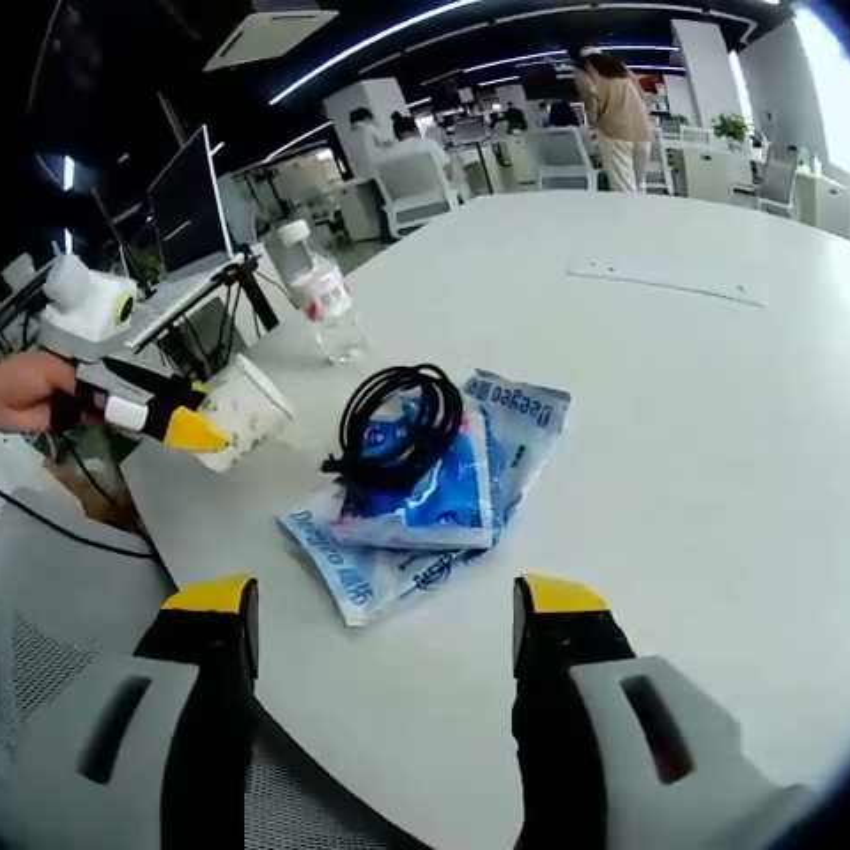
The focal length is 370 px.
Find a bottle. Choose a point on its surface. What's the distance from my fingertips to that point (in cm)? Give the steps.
Where the fingertips would meet: pixel (405, 565), depth: about 12.8 cm
Bottle: pixel (316, 287), depth: about 38.8 cm
Ahead = object depth - fingertip depth = 38.8 - 12.8 = 26.0 cm
Right of the fingertips: about -7.5 cm
Down from the fingertips: about -19.1 cm
Distance = sqrt(ahead^2 + right^2 + down^2) = sqrt(26.0^2 + (-7.5)^2 + (-19.1)^2) = 33.1 cm
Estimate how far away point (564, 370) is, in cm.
30.5
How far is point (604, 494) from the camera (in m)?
0.205
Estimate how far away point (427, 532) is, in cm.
20.1
